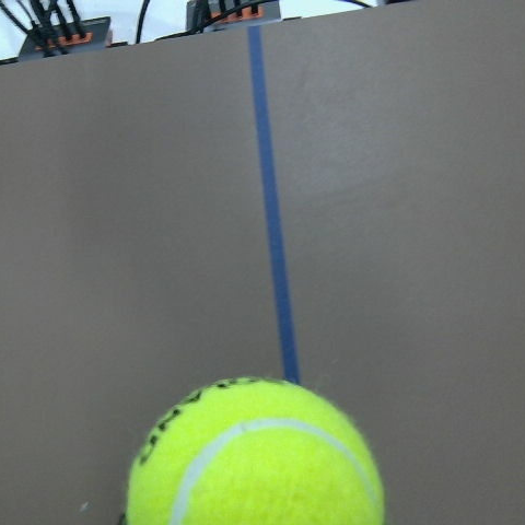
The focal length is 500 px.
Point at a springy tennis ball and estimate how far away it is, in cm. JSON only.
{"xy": [252, 451], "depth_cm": 13.8}
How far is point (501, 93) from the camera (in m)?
0.359
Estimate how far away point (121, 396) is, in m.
0.347
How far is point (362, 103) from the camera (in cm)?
37.2
